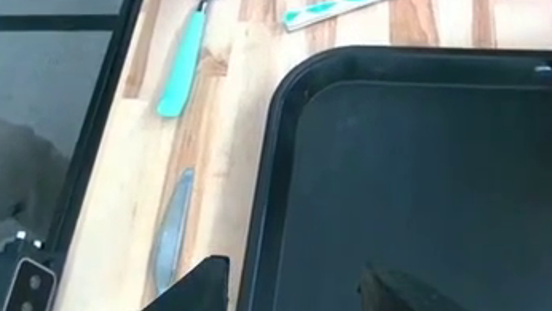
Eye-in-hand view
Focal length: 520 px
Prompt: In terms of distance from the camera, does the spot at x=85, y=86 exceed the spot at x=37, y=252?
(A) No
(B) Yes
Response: B

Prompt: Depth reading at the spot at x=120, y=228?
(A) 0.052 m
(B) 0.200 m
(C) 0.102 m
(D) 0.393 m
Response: D

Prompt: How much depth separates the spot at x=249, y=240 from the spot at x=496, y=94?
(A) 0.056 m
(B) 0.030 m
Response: A

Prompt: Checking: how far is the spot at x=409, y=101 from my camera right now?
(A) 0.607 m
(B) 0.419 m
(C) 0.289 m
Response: B

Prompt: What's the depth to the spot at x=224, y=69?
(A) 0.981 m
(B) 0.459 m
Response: B

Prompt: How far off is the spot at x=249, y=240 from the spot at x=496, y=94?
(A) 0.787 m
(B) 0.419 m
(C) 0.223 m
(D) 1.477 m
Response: C

